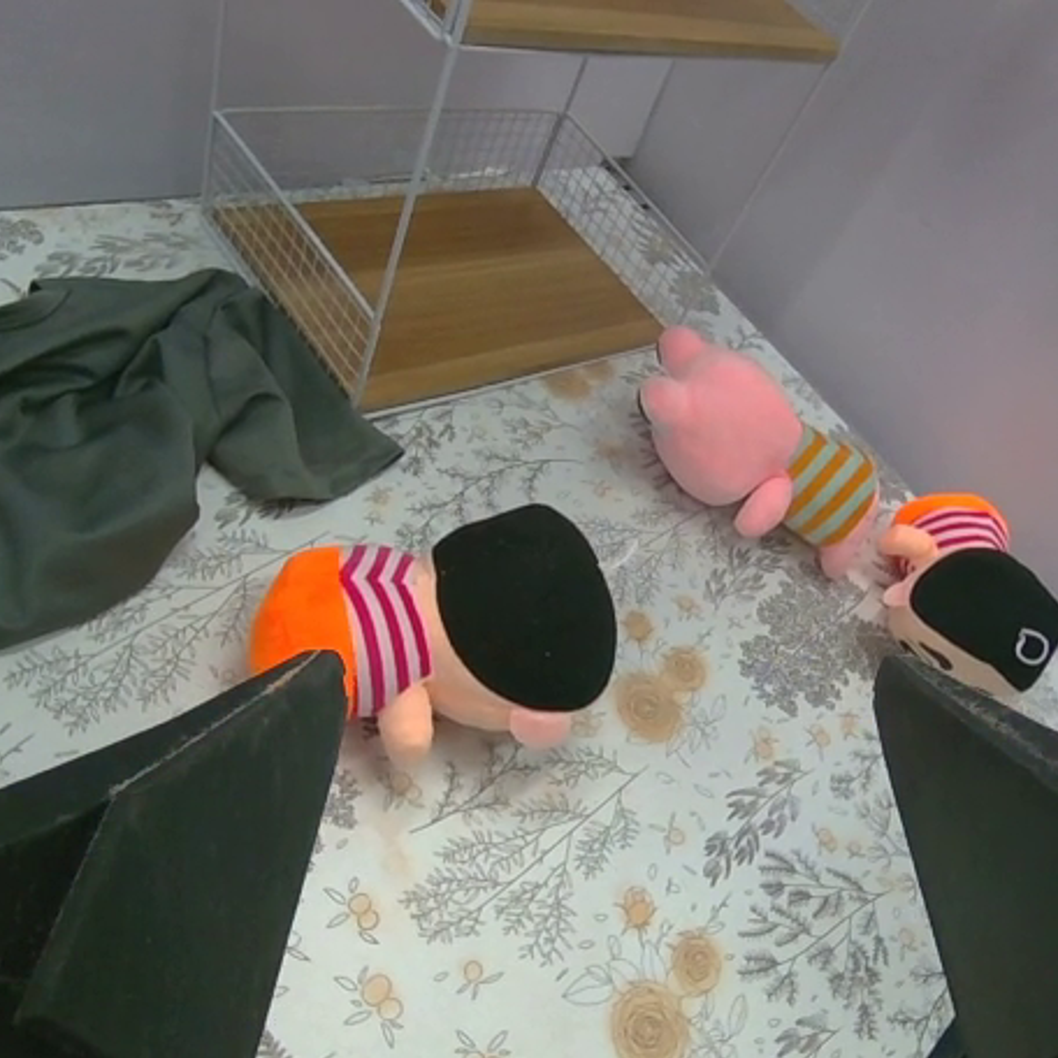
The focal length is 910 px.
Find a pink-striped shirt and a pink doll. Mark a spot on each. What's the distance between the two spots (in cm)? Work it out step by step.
Pink-striped shirt: pixel (390, 639), depth ~ 40.5 cm
Pink doll: pixel (732, 439), depth ~ 60.3 cm
Gap across the image ~ 21.1 cm
Depth gap = 60.3 - 40.5 = 19.8 cm
Distance = sqrt(gap across the image**2 + depth gap**2) = sqrt(21.1**2 + 19.8**2) = 28.9 cm
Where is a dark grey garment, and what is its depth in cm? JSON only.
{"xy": [61, 416], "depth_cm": 45.8}
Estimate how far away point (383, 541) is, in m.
0.520
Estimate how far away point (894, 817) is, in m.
0.560
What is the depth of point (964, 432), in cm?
77.8
